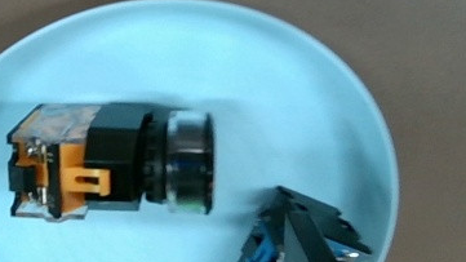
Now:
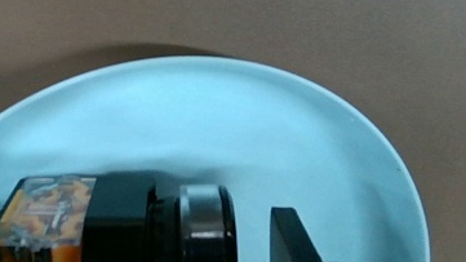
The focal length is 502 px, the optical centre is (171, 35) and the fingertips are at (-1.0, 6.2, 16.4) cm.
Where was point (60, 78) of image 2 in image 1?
[66, 17]
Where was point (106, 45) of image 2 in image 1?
out of view
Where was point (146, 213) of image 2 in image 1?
[140, 128]
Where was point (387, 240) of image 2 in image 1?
[362, 172]
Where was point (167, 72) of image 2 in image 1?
[159, 13]
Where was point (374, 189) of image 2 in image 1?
[349, 124]
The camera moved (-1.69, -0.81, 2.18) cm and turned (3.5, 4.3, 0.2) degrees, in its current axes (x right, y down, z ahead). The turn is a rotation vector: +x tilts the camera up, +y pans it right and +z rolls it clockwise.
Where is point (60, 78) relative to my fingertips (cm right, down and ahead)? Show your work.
In image 1: (66, 17)
Lens distortion: small
Without the rotation = (66, 17) rotated by (-3.5, -4.3, -0.2) degrees = (26, 48)
Shift in x = 26 - 60 = -34 px
Pixels from centre = 26 - 171 = -145 px
Depth = (focal length * move right - pixels from centre * move ahead) / shift = (502 * (-1.69) - (-145) * 2.18) / (-34) = (-848.38 - (-316.1)) / (-34) = -532.28 / (-34) = 15.7 cm
Right of the camera = (x - centre x) * depth / focal length = (60 - 171) * 15.7 / 502 = -3.5 cm
Down from the camera = (y - centre y) * depth / focal length = (78 - 35) * 15.7 / 502 = 1.3 cm
From the fingertips = (right, down, depth) - fingertips = (-3.5, 1.3, 15.7) - (-1.0, 6.2, 16.4) = (-2.5, -4.9, -0.7) cm
If I closed now, would that point be between the fingertips? no
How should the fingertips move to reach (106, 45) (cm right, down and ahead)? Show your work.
In image 1: out of view, so can't triangulate
Depth ≈ 15.8 cm
Right of the camera = (x - centre x) * depth / focal length = (106 - 171) * 15.8 / 502 = -2.0 cm
Down from the camera = (y - centre y) * depth / focal length = (45 - 35) * 15.8 / 502 = 0.3 cm
From the fingertips = (right, down, depth) - fingertips = (-2.0, 0.3, 15.8) - (-1.0, 6.2, 16.4) = (-1.0, -5.9, -0.6) cm
If I closed now, would that point be between the fingertips? no
